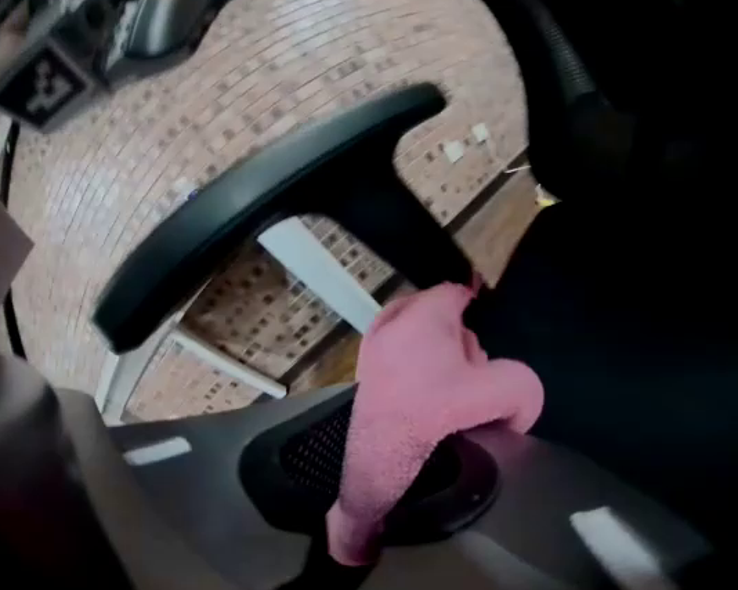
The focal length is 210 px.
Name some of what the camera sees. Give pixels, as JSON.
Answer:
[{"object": "cloth", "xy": [433, 382]}, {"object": "dark seat", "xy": [651, 337]}]

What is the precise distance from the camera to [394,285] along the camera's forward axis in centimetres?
105.4

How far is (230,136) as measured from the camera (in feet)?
1.872

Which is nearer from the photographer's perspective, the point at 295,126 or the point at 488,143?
the point at 295,126

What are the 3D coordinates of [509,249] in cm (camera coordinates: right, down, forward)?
(60.1, -19.2, 77.3)

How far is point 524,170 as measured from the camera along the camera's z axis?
100.4cm

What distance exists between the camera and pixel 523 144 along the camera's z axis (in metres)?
0.983

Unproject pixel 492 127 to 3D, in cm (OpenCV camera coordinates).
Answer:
(71.1, -96.7, 88.0)

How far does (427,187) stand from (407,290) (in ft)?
1.744

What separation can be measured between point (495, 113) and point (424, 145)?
1.939ft

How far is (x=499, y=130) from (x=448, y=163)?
48.6 cm

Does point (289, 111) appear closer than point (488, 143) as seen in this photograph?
Yes

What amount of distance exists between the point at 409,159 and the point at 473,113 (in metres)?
0.512

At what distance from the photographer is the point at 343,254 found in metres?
0.923

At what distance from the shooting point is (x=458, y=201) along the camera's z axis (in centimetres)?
100.9

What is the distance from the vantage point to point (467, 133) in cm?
85.8

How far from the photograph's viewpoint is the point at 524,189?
0.911 metres
